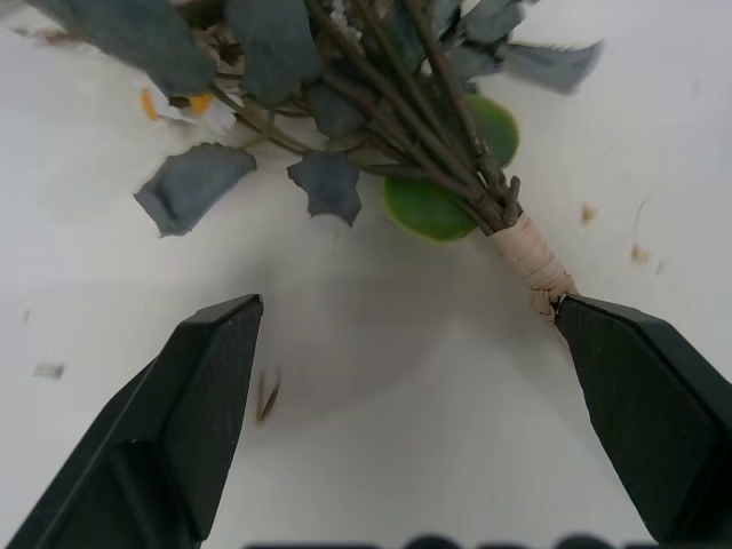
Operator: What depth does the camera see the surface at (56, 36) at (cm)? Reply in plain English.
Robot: The camera is separated from the surface at (56, 36) by 14.7cm.
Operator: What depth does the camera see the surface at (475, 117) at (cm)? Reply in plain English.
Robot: The camera is separated from the surface at (475, 117) by 11.5cm.
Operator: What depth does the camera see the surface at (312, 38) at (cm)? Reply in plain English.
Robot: The camera is separated from the surface at (312, 38) by 11.1cm.
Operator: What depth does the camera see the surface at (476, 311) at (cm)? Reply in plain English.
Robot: The camera is separated from the surface at (476, 311) by 13.8cm.
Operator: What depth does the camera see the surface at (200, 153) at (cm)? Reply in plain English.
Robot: The camera is separated from the surface at (200, 153) by 12.9cm.
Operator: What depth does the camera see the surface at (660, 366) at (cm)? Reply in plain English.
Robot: The camera is separated from the surface at (660, 366) by 6.8cm.
